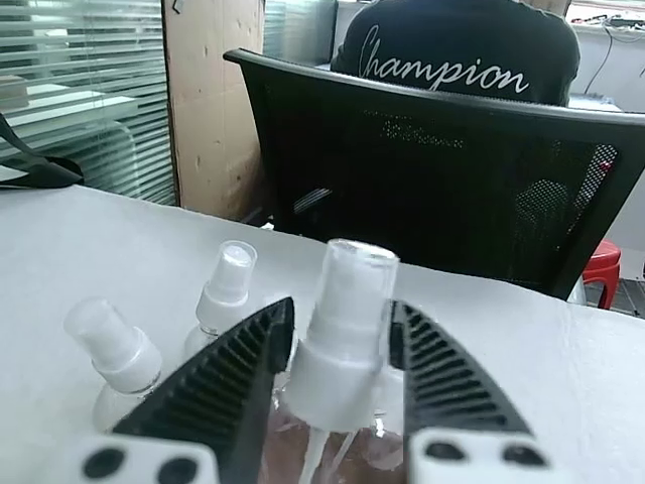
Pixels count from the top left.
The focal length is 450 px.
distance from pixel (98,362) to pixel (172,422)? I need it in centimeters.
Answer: 11.9cm
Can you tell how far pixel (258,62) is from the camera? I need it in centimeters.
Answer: 48.9cm
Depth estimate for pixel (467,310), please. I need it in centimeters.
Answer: 43.2cm
